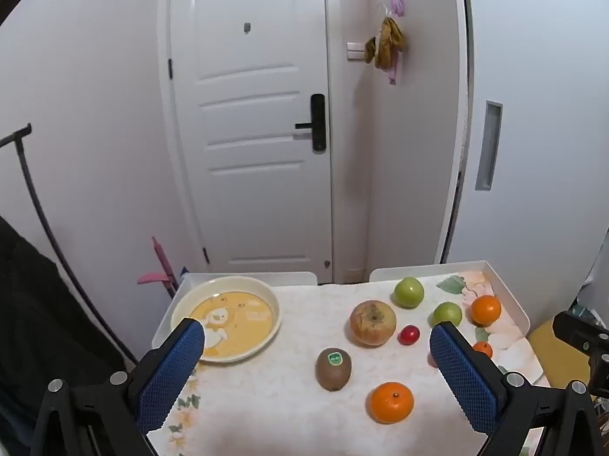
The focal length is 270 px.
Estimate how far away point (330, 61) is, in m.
0.978
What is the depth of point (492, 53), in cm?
33.6
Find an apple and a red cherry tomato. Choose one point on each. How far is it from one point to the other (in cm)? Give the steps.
Apple: at (408, 291), depth ~ 44.4 cm
Red cherry tomato: at (410, 332), depth ~ 38.5 cm
Gap across the image ~ 5.7 cm
Depth gap = 44.4 - 38.5 = 5.9 cm
Distance = sqrt(gap across the image**2 + depth gap**2) = sqrt(5.7**2 + 5.9**2) = 8.2 cm
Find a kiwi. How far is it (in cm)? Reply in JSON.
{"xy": [333, 366], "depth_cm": 33.1}
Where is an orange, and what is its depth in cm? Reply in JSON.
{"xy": [391, 401], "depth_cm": 27.3}
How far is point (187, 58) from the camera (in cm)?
91.3
